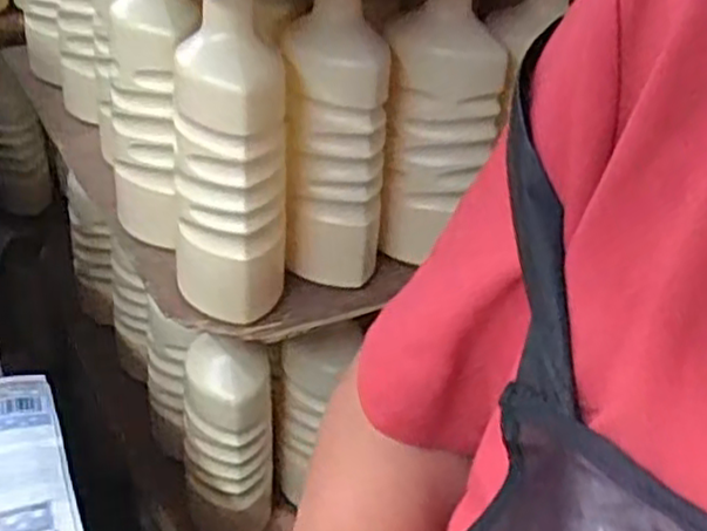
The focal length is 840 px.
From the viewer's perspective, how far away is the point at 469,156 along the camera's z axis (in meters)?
0.594

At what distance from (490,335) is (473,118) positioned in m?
0.320

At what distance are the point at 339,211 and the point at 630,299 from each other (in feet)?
1.213

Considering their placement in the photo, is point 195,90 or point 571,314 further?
point 195,90

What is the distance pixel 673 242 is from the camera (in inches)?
8.49

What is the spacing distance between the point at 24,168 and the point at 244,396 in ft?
2.295

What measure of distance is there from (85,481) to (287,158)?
1.684ft

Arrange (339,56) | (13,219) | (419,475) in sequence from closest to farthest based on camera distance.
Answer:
1. (419,475)
2. (339,56)
3. (13,219)

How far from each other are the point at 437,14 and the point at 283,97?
4.86 inches

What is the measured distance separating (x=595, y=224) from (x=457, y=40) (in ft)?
1.154

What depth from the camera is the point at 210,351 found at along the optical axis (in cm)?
66.6

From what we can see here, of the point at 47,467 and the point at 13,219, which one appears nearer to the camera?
the point at 47,467

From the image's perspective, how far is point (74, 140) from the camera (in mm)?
850

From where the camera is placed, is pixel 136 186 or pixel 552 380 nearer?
pixel 552 380

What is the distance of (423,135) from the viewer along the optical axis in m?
0.576

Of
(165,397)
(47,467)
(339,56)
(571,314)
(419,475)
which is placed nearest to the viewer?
(571,314)

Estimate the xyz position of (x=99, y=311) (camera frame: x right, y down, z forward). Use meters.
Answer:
(-0.310, 0.056, 1.022)

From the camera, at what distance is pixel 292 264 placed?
616 millimetres

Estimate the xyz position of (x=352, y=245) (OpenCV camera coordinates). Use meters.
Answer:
(-0.001, -0.014, 0.597)

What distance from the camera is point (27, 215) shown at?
130.3 centimetres

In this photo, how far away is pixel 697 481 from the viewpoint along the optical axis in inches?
8.06

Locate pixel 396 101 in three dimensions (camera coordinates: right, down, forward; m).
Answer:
(0.029, -0.110, 0.564)

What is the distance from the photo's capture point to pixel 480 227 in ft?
0.989
